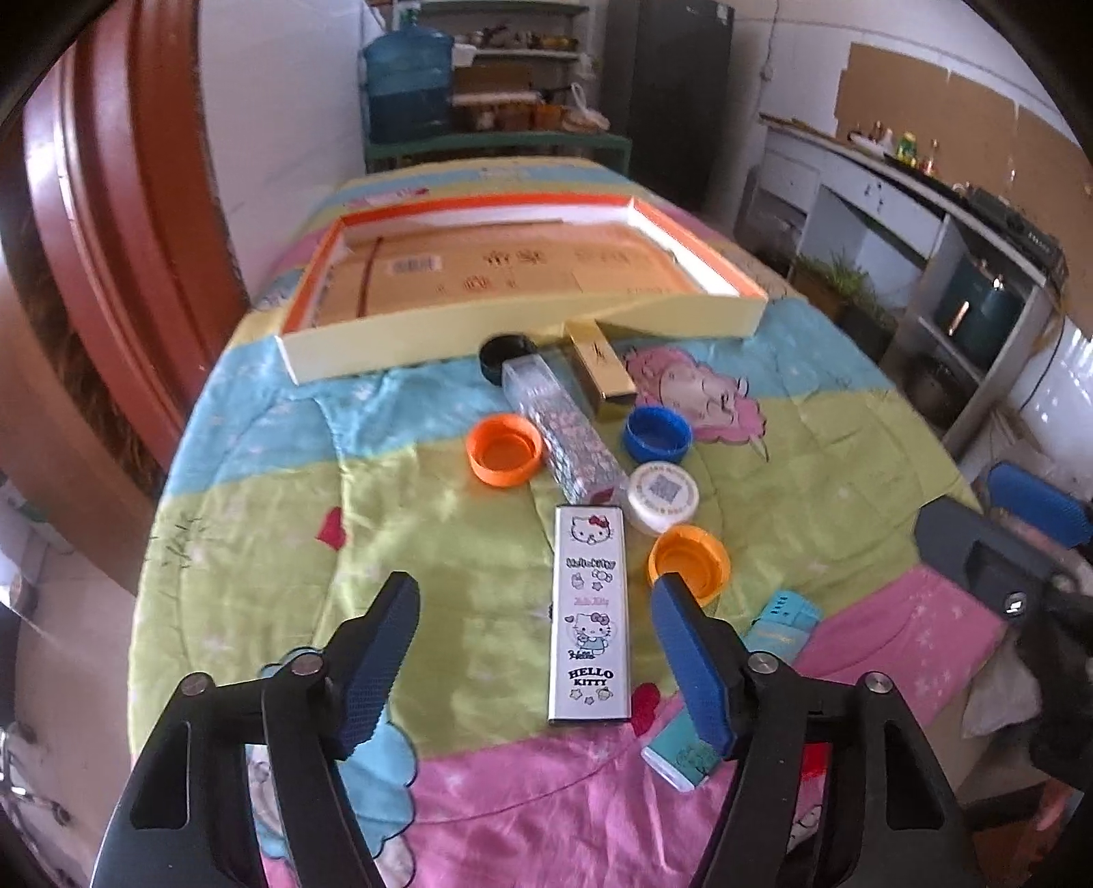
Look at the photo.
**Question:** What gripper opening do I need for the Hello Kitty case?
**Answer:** 2.5 cm.

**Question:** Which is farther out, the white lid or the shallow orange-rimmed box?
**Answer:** The shallow orange-rimmed box.

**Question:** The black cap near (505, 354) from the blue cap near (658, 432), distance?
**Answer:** 8.5 cm.

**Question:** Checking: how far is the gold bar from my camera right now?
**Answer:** 20.0 cm.

